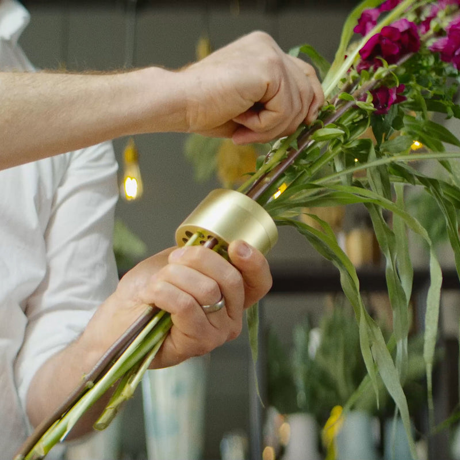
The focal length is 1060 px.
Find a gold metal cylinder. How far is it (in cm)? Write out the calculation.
Pixel: (229, 222)
Edge pixels: (186, 219), (275, 225)
Size in pixels = √((275 - 186)² + (225 - 219)²) = 89 px
True size ≈ 8.0 cm
Distance from the camera = focal length × true size / size in pixels = 1060 × 8.0 / 89 = 95.3 cm
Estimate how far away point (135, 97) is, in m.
0.991
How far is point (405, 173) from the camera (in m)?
1.066
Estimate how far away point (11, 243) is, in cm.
131.8
